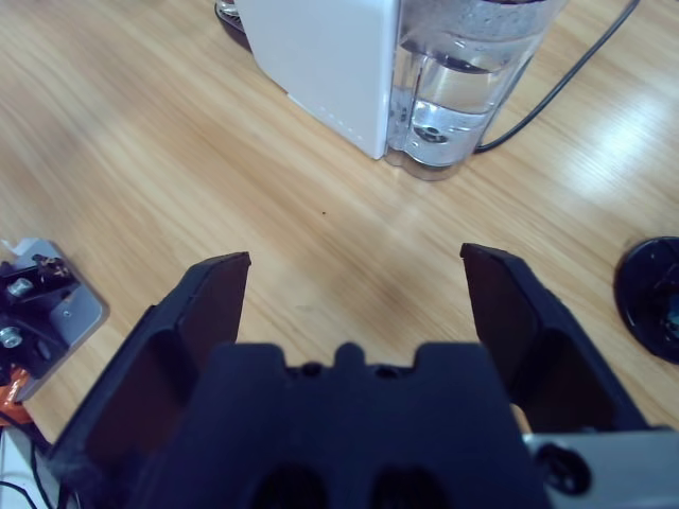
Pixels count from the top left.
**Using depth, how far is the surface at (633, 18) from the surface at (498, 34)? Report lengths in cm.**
approximately 36.3 cm

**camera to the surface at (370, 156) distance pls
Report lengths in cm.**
approximately 30.7 cm

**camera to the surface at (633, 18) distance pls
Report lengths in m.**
approximately 0.344 m

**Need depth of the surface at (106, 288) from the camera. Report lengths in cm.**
approximately 28.8 cm

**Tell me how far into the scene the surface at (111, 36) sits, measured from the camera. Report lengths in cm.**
approximately 37.2 cm

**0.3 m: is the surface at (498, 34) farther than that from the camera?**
no

